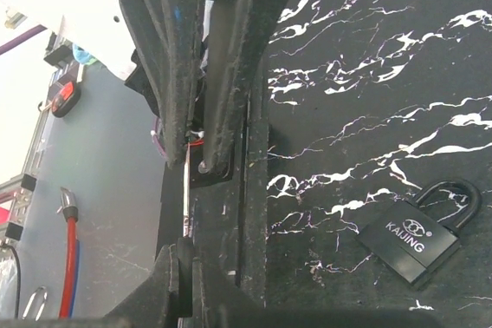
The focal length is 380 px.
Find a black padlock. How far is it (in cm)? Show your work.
Pixel: (413, 243)
Endpoints: (385, 264), (468, 181)
Size in the image = √((468 - 385)² + (264 - 181)²) = 117 px
Real size ≈ 9.2 cm
Depth = focal length × real size / size in the image = 380 × 9.2 / 117 = 29.9 cm
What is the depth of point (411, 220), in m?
0.283
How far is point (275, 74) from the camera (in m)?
0.468
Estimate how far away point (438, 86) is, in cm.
33.3
